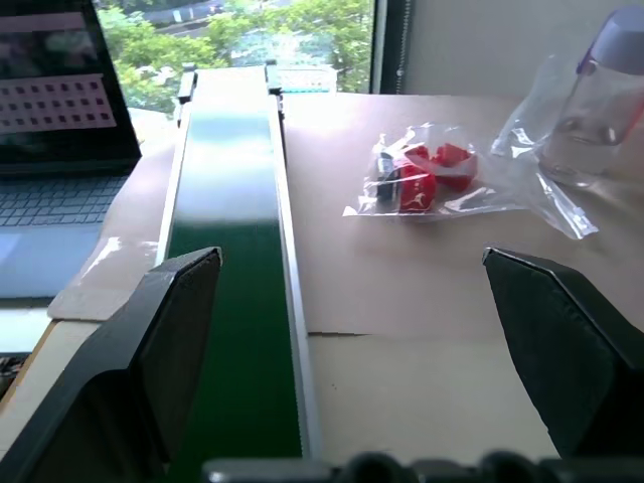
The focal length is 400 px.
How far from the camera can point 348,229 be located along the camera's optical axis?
0.368 meters

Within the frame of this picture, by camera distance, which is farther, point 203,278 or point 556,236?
point 556,236

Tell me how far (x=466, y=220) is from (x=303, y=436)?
257mm

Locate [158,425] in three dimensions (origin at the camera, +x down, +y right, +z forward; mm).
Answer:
(29, -26, 63)

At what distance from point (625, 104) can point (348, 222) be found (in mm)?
256

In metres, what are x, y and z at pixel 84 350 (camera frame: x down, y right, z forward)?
(0.017, -0.037, 0.061)

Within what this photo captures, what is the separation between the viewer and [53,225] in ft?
1.556

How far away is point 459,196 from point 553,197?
9.4 cm

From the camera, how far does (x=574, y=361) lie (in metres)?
0.068

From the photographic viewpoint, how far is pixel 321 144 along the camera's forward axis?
0.451 metres

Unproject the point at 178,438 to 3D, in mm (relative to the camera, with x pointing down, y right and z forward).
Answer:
(35, -26, 71)

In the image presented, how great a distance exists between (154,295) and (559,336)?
74 millimetres

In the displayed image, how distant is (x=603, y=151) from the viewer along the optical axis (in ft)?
1.181

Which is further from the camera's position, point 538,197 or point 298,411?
point 538,197

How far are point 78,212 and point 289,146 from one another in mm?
276

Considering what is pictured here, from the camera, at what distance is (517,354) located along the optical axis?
86mm

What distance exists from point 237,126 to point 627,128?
0.355 m

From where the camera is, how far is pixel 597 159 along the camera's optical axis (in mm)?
365

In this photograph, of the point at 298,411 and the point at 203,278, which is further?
the point at 298,411

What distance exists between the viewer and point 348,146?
44.4 centimetres

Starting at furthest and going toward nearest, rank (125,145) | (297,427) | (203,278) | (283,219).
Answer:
(125,145)
(283,219)
(297,427)
(203,278)

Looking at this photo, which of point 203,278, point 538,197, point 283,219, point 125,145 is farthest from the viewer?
point 125,145

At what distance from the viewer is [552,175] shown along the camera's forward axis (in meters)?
0.388
